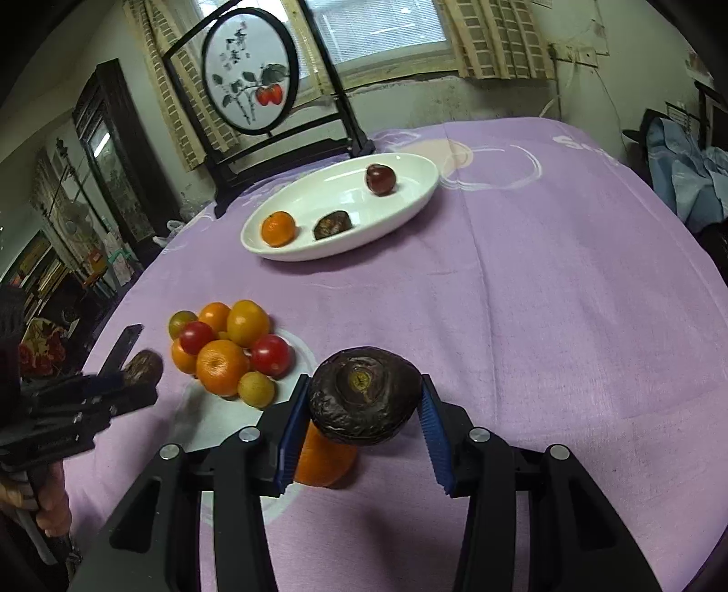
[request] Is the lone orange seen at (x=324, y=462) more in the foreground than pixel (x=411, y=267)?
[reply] Yes.
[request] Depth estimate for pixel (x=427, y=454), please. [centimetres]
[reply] 13.0 centimetres.
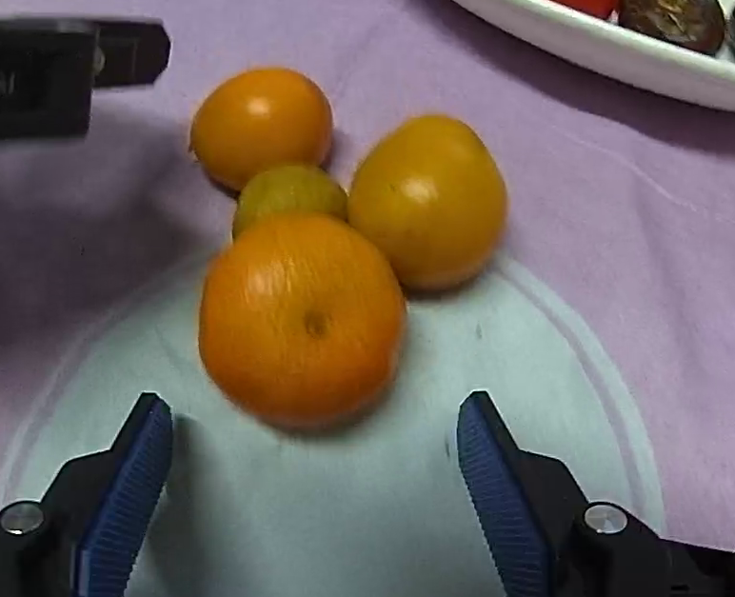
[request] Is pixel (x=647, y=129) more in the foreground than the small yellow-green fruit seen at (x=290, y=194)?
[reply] No.
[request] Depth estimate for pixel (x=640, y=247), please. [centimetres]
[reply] 14.9 centimetres.
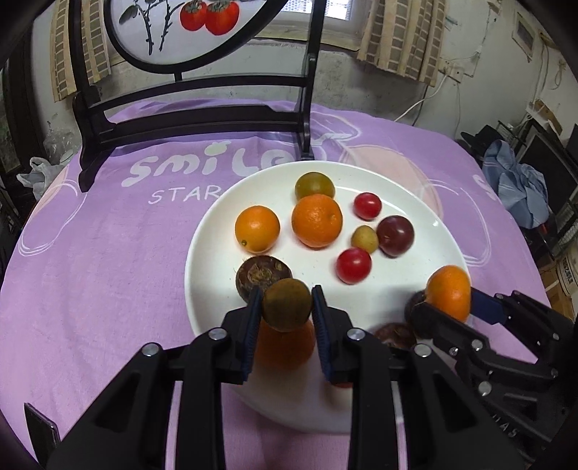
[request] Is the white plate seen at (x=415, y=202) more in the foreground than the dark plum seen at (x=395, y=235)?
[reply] No.
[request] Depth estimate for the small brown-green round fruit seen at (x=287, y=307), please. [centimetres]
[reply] 10.5 centimetres.
